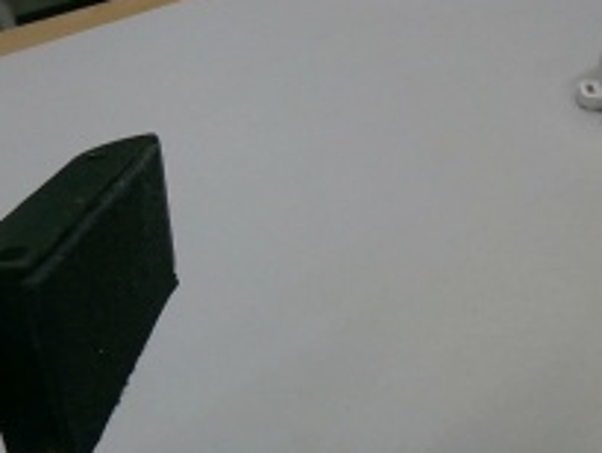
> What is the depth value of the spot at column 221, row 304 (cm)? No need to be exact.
25 cm
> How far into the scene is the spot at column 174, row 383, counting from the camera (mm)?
220 mm
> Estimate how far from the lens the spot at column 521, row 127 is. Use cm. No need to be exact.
32 cm
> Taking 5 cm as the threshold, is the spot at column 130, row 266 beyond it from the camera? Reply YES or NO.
YES
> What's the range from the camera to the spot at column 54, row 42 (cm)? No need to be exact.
48 cm
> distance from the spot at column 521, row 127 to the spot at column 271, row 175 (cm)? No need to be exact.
13 cm
